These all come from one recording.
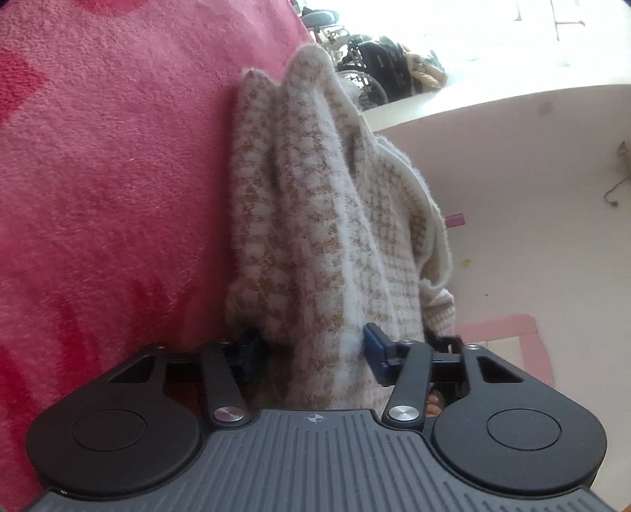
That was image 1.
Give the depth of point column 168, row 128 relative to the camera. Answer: Approx. 0.129 metres
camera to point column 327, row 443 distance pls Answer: Approx. 0.054 metres
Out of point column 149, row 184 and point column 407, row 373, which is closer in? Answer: Point column 407, row 373
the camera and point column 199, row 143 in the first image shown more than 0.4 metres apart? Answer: No
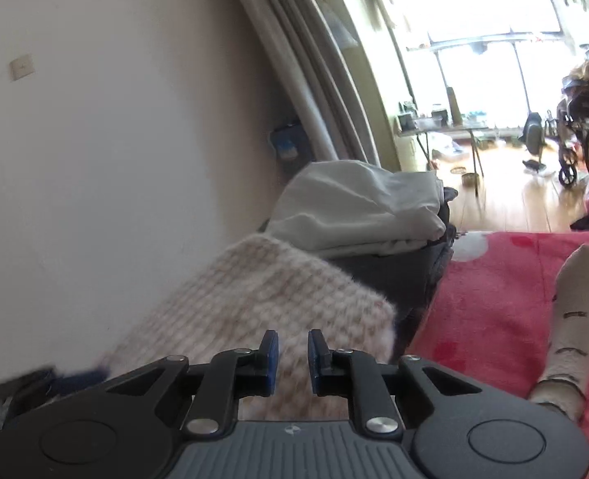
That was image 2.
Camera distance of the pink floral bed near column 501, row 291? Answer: Approx. 0.393 metres
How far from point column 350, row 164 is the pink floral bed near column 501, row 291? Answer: Approx. 0.302 metres
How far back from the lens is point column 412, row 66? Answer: Approx. 1.901 metres
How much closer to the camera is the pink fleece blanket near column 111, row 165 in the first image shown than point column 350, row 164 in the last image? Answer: 0.315 metres
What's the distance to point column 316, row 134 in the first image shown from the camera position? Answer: Approx. 0.137 metres
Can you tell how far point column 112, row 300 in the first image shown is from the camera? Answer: Approx. 0.092 metres
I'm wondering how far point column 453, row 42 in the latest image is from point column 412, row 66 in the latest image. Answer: Approx. 0.621 metres
